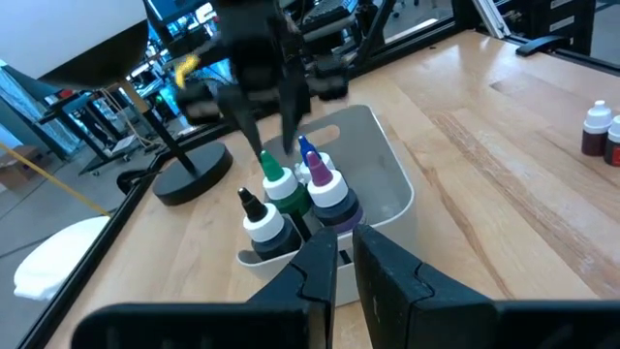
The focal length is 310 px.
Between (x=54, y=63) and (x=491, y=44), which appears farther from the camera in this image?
(x=491, y=44)

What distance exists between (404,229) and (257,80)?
208 millimetres

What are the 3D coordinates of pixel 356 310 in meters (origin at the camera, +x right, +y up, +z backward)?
(0.036, -0.109, -0.258)

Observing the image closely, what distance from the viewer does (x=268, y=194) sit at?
27.3 centimetres

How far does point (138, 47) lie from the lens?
455 millimetres

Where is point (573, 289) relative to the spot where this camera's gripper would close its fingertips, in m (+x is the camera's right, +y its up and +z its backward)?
(0.165, -0.056, -0.099)

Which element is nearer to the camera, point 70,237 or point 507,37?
point 507,37

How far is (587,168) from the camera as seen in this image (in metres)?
0.276

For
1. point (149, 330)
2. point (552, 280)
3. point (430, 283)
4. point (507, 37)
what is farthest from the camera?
point (507, 37)

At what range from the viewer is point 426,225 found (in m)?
0.298

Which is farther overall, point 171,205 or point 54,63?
point 171,205

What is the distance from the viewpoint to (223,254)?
0.388 meters

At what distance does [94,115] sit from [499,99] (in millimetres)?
4892

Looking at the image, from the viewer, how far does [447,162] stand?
0.355m

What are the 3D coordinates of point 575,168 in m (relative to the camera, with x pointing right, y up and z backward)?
(0.238, 0.009, -0.280)

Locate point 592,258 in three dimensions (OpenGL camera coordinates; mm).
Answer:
(197, -56, -218)

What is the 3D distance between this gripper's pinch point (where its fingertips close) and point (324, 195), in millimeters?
120

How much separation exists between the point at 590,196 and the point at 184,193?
52.2 centimetres

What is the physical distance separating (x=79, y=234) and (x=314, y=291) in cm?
148.8

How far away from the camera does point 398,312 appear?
0.217 ft

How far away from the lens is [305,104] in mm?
338

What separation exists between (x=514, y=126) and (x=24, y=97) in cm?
576.4

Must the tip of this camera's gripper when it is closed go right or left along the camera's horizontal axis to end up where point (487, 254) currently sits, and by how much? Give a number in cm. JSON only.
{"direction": "right", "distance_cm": 13.1}

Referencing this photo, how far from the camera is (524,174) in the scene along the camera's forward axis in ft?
0.974

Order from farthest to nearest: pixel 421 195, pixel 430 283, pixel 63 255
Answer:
1. pixel 63 255
2. pixel 421 195
3. pixel 430 283

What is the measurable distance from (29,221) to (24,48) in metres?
4.457

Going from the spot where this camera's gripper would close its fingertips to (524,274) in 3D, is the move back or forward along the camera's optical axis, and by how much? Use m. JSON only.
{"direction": "forward", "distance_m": 0.118}
